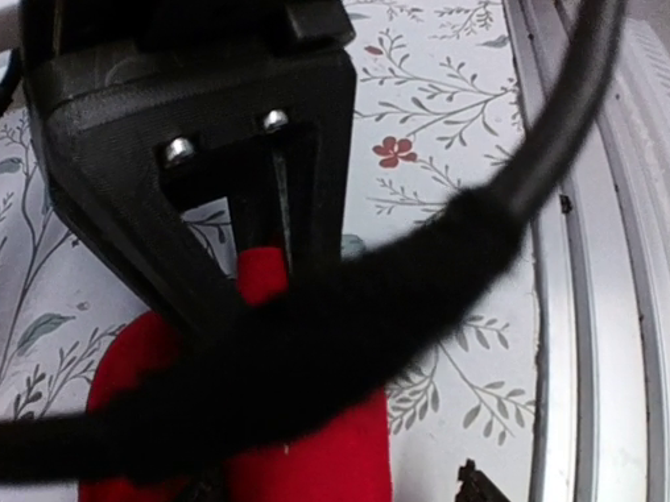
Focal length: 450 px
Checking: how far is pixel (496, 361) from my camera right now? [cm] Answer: around 13.1 cm
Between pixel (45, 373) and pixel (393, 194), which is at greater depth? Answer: pixel (393, 194)
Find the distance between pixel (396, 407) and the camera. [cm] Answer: around 12.4 cm
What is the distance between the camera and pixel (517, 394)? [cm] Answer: around 12.5 cm
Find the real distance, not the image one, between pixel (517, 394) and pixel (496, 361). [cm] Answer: around 1.2 cm
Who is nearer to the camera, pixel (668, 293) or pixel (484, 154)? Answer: pixel (668, 293)
